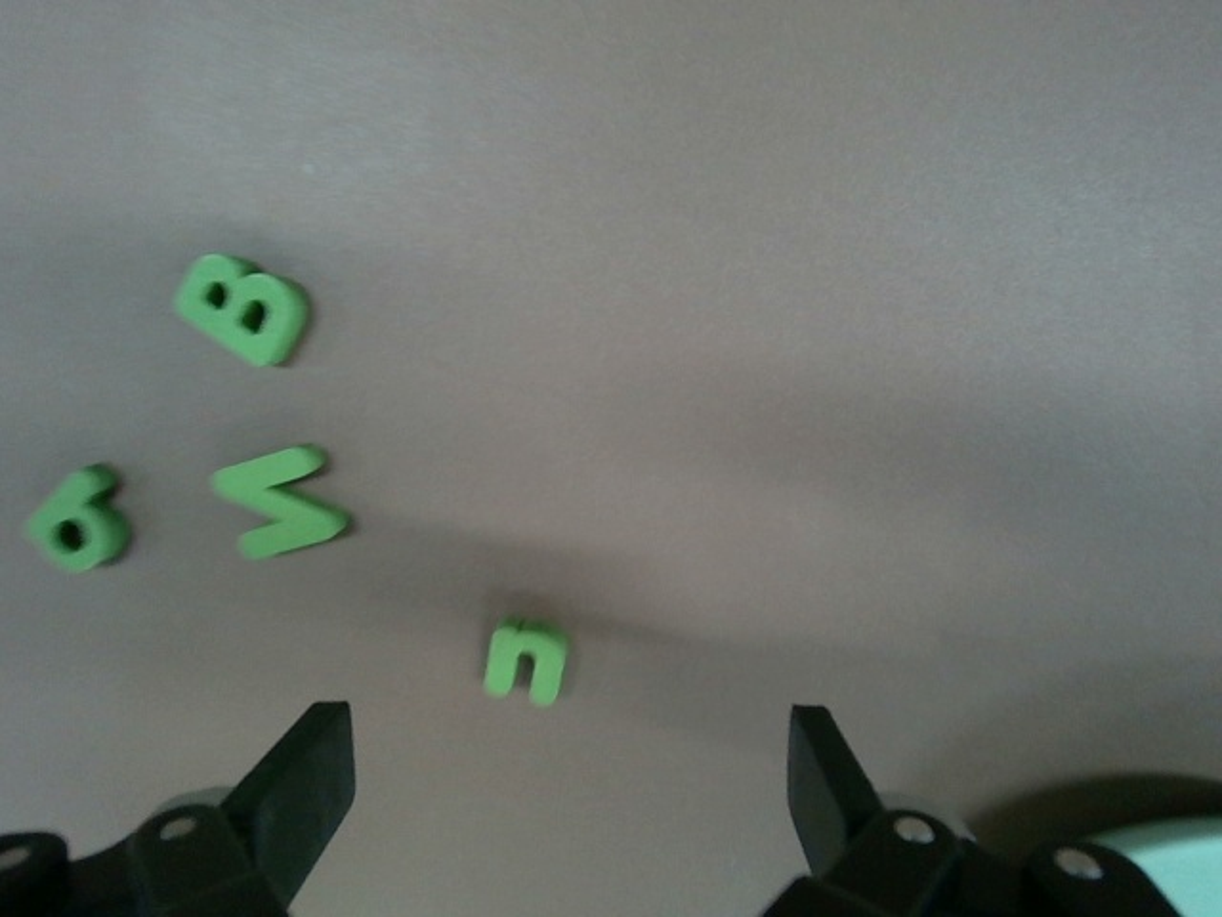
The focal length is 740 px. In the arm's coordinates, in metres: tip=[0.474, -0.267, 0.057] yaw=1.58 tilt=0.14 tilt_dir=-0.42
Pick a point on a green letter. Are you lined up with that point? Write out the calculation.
Green letter: pixel (79, 530)
Spot straight below the gripper: (597, 617)
Offset right in the picture: about -0.168 m
Offset up in the picture: about 0.028 m
Picture right, in the arm's axes = (cos(yaw), sin(yaw)) = (cos(1.58), sin(1.58)) = (-0.009, 1.000)
Picture up, in the arm's axes = (-sin(yaw), cos(yaw)) = (-1.000, -0.009)
Move = offset right * picture right + offset up * picture up = -0.168 * (-0.009, 1.000) + 0.028 * (-1.000, -0.009) = (-0.026, -0.168) m
Goal = tip + move = (0.474, -0.267) + (-0.026, -0.168) = (0.448, -0.435) m
Length of the move = sqrt((-0.026)^2 + (-0.168)^2) = 0.170 m
Lined up (within 0.02 m)? 0.170 >= 0.02, so no
